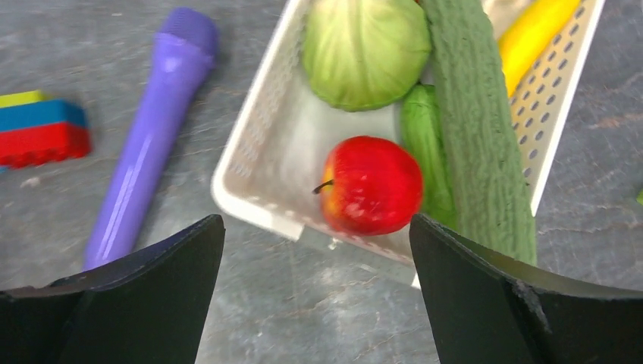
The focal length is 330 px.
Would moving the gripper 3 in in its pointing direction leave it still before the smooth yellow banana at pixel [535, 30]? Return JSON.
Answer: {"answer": true}
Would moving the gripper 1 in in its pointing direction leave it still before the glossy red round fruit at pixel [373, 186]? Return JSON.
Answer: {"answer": true}
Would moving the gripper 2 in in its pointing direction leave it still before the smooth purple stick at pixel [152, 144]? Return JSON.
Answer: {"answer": true}
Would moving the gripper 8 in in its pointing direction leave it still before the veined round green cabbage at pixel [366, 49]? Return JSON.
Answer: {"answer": false}
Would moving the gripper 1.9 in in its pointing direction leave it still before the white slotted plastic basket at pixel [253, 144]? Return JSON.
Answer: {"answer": true}
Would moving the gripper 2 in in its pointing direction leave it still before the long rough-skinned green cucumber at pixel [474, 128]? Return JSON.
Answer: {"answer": true}
